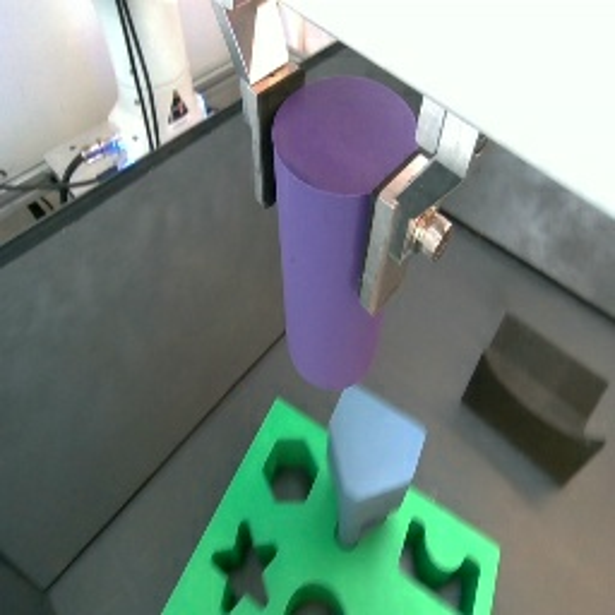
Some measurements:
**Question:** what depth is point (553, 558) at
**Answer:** 36.4 cm.

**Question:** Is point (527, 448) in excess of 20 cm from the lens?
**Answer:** Yep.

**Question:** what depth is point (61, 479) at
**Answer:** 35.6 cm.

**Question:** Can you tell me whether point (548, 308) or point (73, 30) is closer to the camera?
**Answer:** Point (548, 308).

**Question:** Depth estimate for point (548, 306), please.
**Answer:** 52.5 cm.

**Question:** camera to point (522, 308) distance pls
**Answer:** 52.3 cm.

